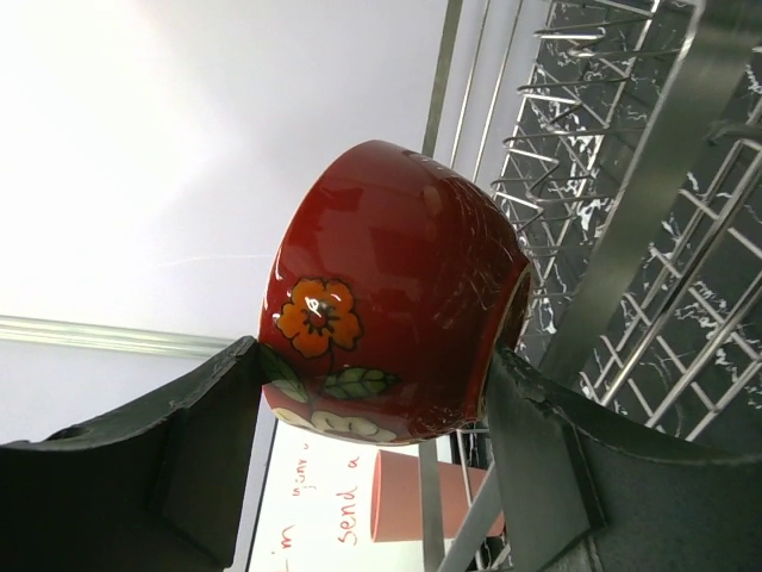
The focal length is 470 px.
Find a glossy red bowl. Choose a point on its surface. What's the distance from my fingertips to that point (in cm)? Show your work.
Where the fingertips would meet: pixel (376, 350), depth ≈ 14.9 cm
Glossy red bowl: pixel (398, 286), depth ≈ 12.7 cm
Forward = object depth − fingertip depth = 12.7 − 14.9 = -2.2 cm
Right of the fingertips ≈ 0.6 cm
Down from the fingertips ≈ -2.0 cm
Total distance = √(forward² + right² + down²) = √((-2.2)² + 0.6² + (-2.0)²) = 3.0 cm
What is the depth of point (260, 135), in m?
0.561
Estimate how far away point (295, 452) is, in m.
0.697
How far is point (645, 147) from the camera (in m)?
0.103
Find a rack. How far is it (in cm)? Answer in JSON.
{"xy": [623, 130], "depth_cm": 31.6}
